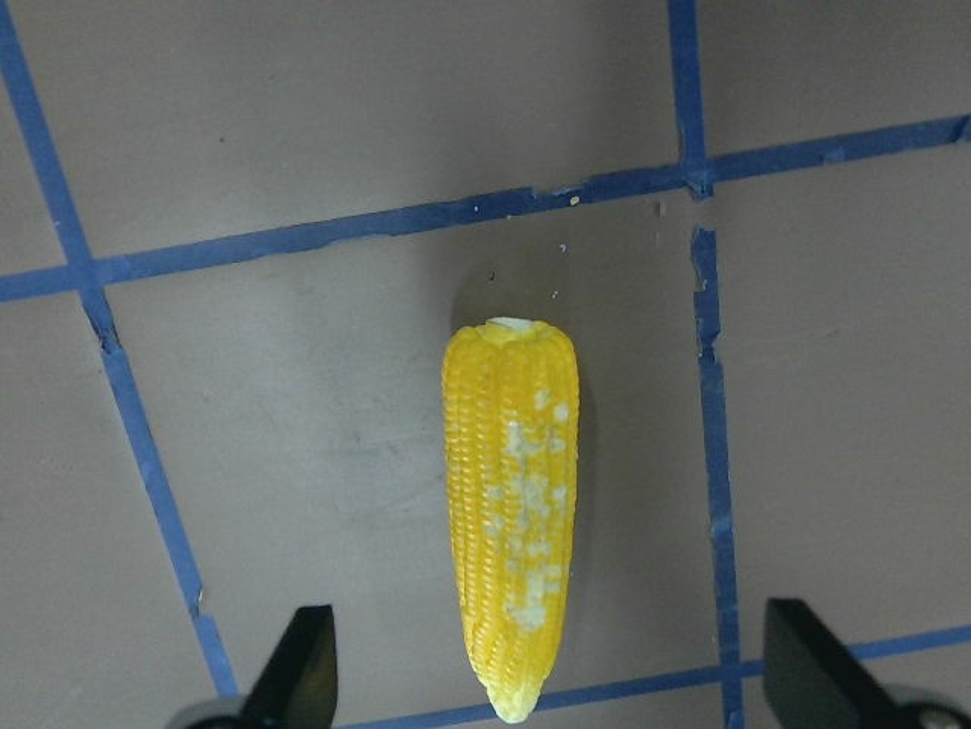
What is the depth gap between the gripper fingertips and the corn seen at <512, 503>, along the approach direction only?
76 mm more.
